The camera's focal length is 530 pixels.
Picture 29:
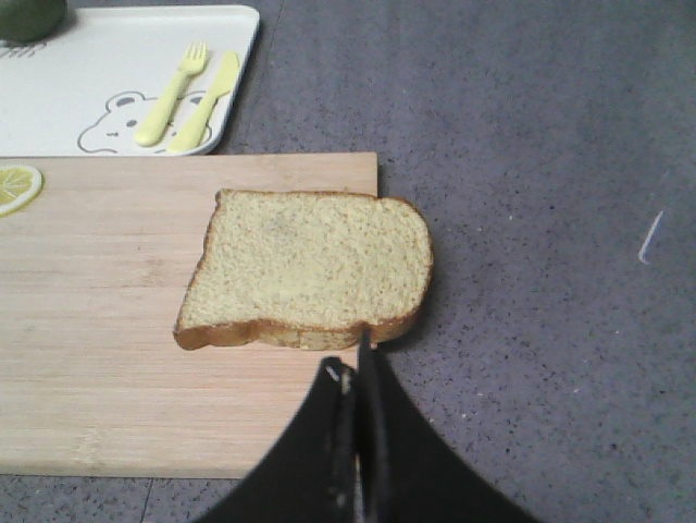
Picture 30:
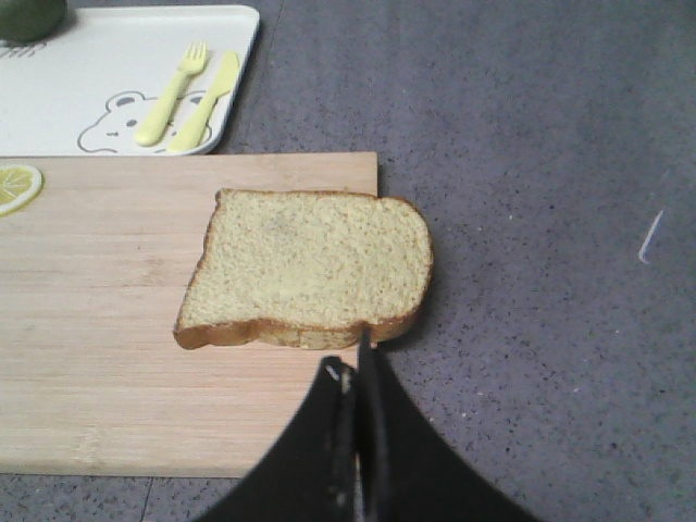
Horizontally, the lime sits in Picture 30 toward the left.
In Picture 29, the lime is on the left.
